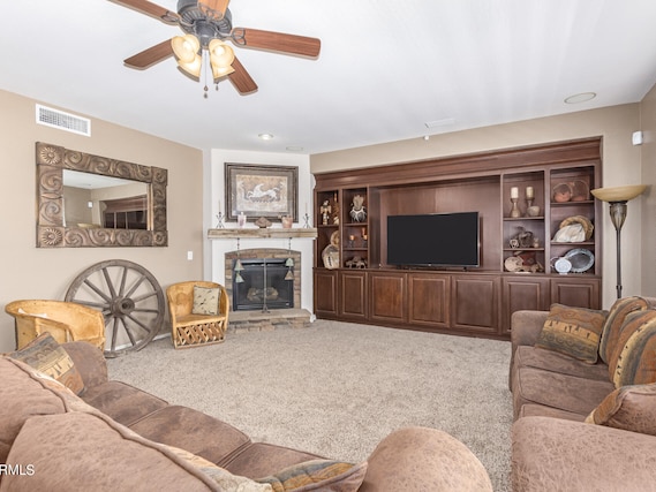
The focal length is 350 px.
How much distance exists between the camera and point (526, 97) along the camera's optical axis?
3472 millimetres

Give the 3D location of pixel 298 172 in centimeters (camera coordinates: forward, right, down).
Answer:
(550, -48, -116)

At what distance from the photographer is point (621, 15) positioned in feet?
7.34

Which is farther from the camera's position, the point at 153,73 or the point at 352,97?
the point at 352,97

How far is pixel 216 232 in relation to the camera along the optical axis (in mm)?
4949

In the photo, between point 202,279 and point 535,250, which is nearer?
point 535,250

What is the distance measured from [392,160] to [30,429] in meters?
4.82

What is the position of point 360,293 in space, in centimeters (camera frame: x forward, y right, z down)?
(526, 48, 71)

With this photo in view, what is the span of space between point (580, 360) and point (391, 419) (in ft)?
4.06

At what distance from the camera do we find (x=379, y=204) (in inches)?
219

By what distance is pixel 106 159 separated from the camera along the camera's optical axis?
3950 mm

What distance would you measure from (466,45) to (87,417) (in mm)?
2973

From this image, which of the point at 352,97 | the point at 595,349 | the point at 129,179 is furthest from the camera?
the point at 129,179

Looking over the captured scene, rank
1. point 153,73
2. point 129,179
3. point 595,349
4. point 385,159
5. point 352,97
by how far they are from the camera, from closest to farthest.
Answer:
1. point 595,349
2. point 153,73
3. point 352,97
4. point 129,179
5. point 385,159

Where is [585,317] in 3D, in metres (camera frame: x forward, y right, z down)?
(2.37, 1.72, 0.48)

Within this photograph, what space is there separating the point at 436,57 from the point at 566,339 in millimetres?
2215

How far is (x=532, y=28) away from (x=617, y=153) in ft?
7.28

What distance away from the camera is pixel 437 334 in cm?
466

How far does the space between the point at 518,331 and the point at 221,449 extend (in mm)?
2241

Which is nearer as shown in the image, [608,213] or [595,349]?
[595,349]

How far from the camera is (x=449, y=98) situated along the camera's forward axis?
348cm

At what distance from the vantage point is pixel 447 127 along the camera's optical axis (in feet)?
14.2

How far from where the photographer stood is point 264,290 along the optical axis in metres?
5.36
